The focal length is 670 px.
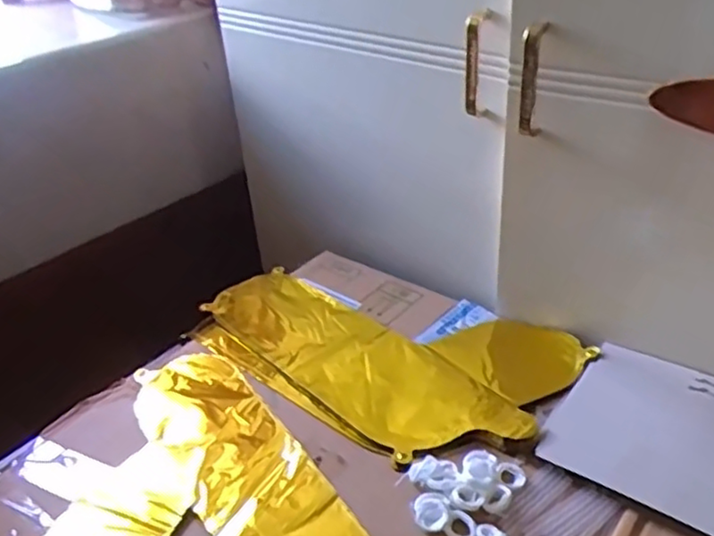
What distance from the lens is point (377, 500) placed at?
56.2 cm

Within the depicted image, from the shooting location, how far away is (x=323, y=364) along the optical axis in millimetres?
716

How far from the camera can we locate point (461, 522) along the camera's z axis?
0.534 metres

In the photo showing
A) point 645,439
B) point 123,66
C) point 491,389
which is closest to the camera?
point 645,439

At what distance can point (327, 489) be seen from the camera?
573 mm

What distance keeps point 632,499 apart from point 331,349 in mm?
329

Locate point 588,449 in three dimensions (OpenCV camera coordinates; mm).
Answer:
(201, 158, 582)

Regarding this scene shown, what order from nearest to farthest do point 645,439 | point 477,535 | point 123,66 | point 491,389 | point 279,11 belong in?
point 477,535 → point 645,439 → point 491,389 → point 123,66 → point 279,11

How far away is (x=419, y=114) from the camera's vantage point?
1.376 meters

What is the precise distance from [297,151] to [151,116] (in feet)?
0.886

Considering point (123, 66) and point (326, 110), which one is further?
point (326, 110)

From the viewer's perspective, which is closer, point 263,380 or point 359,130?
point 263,380

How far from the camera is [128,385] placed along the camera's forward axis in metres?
0.711

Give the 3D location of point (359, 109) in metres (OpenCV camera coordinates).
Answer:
(0.004, -0.307, 1.297)

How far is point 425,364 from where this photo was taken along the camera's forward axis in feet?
2.267

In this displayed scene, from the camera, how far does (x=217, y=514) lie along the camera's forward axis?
1.816ft

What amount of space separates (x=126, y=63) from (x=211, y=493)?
2.475 feet

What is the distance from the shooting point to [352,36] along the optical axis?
1.319 meters

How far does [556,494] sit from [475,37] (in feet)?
1.400

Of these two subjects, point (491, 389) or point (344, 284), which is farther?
point (344, 284)

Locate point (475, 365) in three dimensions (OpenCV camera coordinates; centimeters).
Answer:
(12.3, 10.1, 69.4)

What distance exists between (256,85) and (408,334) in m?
0.568

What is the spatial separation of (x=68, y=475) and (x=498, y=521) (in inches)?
15.51
